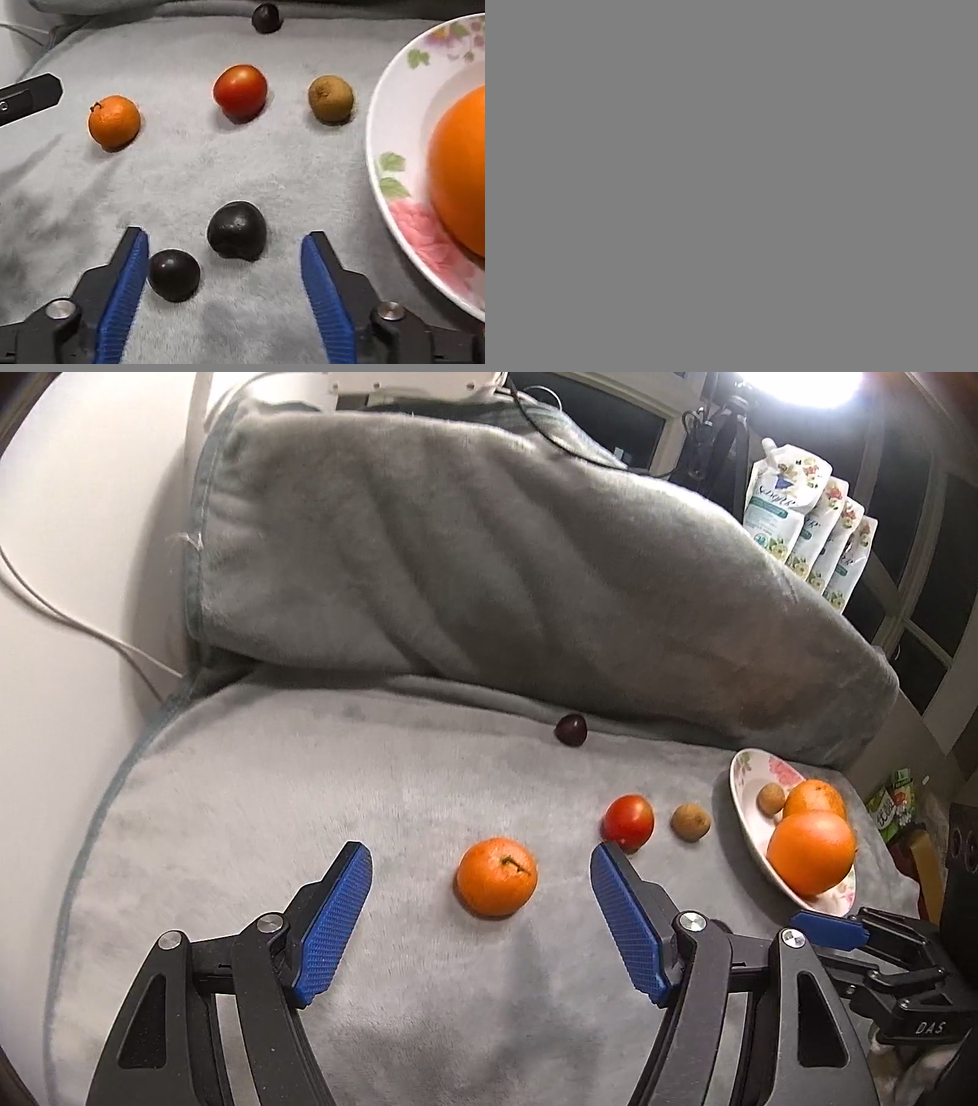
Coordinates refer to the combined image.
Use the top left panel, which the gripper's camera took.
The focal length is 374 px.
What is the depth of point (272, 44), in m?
0.270
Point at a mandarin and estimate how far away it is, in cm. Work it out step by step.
Position in the image: (113, 121)
Endpoints: (94, 141), (133, 102)
Size in pixels = sqrt((133 - 94)^2 + (141 - 102)^2) = 55 px
Physical size ≈ 3.8 cm
Depth = focal length * physical size / size in pixels = 374 * 3.8 / 55 = 25.8 cm
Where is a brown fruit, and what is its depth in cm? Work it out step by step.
Position in the image: (331, 99)
Endpoints: (331, 75), (331, 126)
Size in pixels = 126 - 75 = 51 px
Physical size ≈ 2.7 cm
Depth = focal length * physical size / size in pixels = 374 * 2.7 / 51 = 19.8 cm
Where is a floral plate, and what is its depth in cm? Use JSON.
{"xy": [407, 99], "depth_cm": 16.4}
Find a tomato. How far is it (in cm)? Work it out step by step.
Position in the image: (240, 91)
Endpoints: (224, 71), (260, 113)
Size in pixels = sqrt((260 - 224)^2 + (113 - 71)^2) = 55 px
Physical size ≈ 3.3 cm
Depth = focal length * physical size / size in pixels = 374 * 3.3 / 55 = 22.4 cm
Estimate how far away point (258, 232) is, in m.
0.163
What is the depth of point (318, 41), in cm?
25.4
